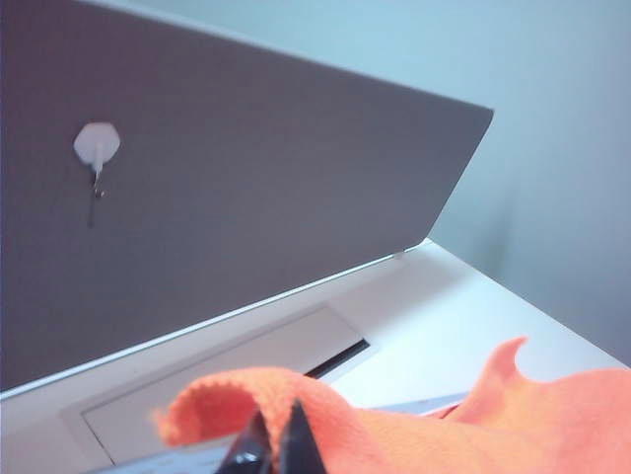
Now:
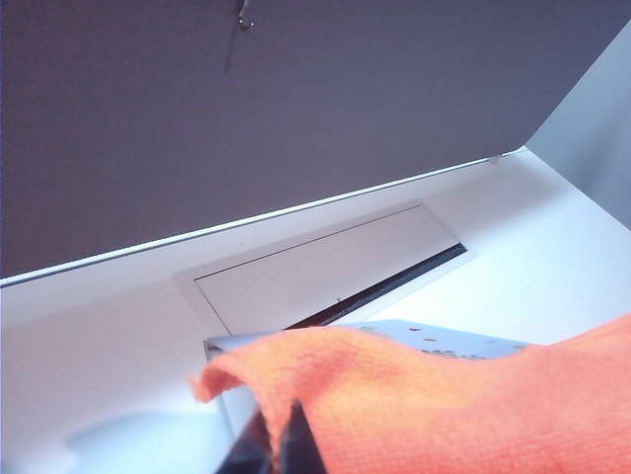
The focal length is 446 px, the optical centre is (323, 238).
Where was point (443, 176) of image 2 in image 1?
[349, 276]
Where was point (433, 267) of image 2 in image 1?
[335, 366]
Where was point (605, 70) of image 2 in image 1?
[490, 167]
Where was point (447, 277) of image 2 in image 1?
[349, 375]
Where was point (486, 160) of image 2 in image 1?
[391, 257]
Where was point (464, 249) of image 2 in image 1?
[368, 344]
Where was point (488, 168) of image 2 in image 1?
[394, 264]
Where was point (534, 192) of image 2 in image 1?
[439, 280]
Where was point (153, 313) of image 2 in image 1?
[36, 453]
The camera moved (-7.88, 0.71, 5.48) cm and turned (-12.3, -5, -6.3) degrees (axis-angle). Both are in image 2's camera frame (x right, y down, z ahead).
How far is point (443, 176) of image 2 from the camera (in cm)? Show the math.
Same point in image 1: (349, 276)
Lens distortion: small
Corrected for the turn = (349, 276) rotated by (12.3, 5, 6.3) degrees = (390, 185)
Disparity in x = 390 - 443 = -53 px
Pixels from centre = 390 - 323 = 67 px
Depth = (focal length × move right - pixels from centre × move ahead) / disparity = (446 × (-7.88) - 67 × 5.48) / (-53) = (-3514.48 - 367.16) / (-53) = -3881.64 / (-53) = 73.2 cm
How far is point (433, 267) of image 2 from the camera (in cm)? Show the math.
Same point in image 1: (335, 366)
Lens distortion: small
Corrected for the turn = (335, 366) rotated by (12.3, 5, 6.3) degrees = (364, 270)
Disparity in x = 364 - 433 = -69 px
Pixels from centre = 364 - 323 = 41 px
Depth = (focal length × move right - pixels from centre × move ahead) / disparity = (446 × (-7.88) - 41 × 5.48) / (-69) = (-3514.48 - 224.68) / (-69) = -3739.16 / (-69) = 54.2 cm
